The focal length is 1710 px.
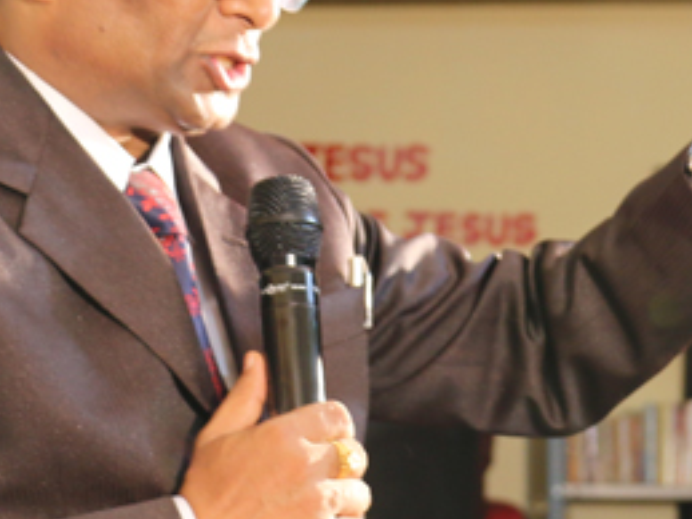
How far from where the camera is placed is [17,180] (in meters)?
1.27

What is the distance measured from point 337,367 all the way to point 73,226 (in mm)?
239

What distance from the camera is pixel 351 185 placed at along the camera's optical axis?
6316 millimetres

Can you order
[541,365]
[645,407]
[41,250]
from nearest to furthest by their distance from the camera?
[41,250] < [541,365] < [645,407]

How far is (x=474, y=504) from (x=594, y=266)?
14.0ft

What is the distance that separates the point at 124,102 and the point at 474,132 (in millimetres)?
4950

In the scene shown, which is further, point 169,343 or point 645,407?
point 645,407

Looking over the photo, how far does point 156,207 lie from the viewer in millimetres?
1367

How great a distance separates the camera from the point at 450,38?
628 cm

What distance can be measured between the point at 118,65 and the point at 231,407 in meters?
0.29

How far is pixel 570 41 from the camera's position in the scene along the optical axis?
619 centimetres

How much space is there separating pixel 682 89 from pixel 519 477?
151 centimetres

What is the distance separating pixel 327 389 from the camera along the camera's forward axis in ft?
4.44

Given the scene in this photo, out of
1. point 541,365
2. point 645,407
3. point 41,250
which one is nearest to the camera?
point 41,250

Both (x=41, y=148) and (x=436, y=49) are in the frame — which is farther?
(x=436, y=49)

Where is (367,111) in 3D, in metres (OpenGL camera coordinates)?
(0.08, 0.54, -6.31)

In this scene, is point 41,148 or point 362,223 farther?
point 362,223

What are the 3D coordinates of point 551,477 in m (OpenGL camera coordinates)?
(0.67, -0.71, -5.52)

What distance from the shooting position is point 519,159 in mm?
6205

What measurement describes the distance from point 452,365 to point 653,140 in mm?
4685

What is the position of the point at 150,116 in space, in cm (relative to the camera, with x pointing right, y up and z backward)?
(-15, 11, -135)

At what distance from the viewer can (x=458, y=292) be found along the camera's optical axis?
155 centimetres

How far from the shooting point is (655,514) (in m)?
6.03
